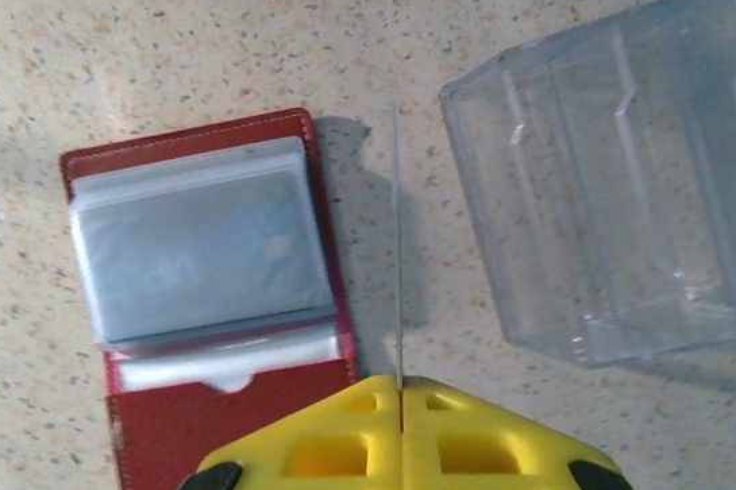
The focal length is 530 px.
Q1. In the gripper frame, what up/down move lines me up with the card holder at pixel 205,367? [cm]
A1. Move the gripper 7.9 centimeters down.

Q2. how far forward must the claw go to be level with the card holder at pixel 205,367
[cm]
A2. The card holder at pixel 205,367: 9.3 centimeters.

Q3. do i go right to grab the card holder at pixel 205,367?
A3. no

